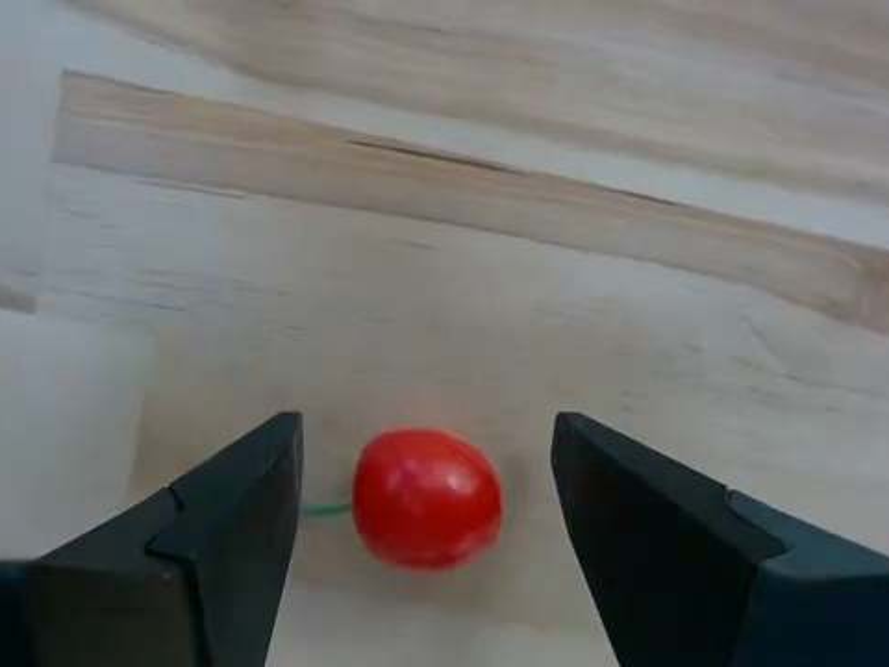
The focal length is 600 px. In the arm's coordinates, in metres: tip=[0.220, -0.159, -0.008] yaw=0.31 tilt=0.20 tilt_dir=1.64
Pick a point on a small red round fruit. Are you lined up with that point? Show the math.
Small red round fruit: at (426, 499)
Where the gripper would land: (441, 443)
Offset right in the picture: about -0.003 m
Offset up in the picture: about -0.007 m
Picture right, in the arm's axes = (cos(yaw), sin(yaw)) = (cos(0.31), sin(0.31)) = (0.952, 0.305)
Picture up, in the arm's axes = (-sin(yaw), cos(yaw)) = (-0.305, 0.952)
Move = offset right * picture right + offset up * picture up = -0.003 * (0.952, 0.305) + (-0.007) * (-0.305, 0.952) = (-0.001, -0.008) m
Goal = tip + move = (0.220, -0.159) + (-0.001, -0.008) = (0.219, -0.167) m
Length of the move = sqrt((-0.001)^2 + (-0.008)^2) = 0.008 m
Lined up (within 0.02 m)? 0.008 < 0.02, so yes
